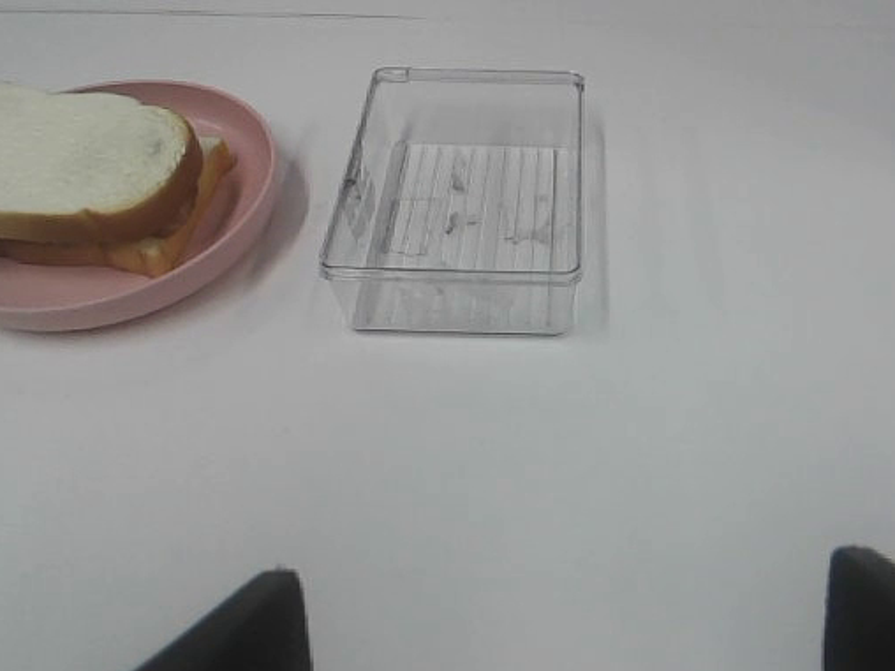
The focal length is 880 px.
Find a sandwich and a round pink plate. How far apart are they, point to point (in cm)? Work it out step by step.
Sandwich: at (104, 180), depth ≈ 47.3 cm
Round pink plate: at (34, 298), depth ≈ 48.7 cm
Gap across the image ≈ 7.6 cm
Depth gap = 48.7 - 47.3 = 1.4 cm
Total distance = √(gap across the image² + depth gap²) = √(7.6² + 1.4²) = 7.7 cm
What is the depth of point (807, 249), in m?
0.521
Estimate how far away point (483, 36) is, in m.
0.669
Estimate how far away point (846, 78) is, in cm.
63.4
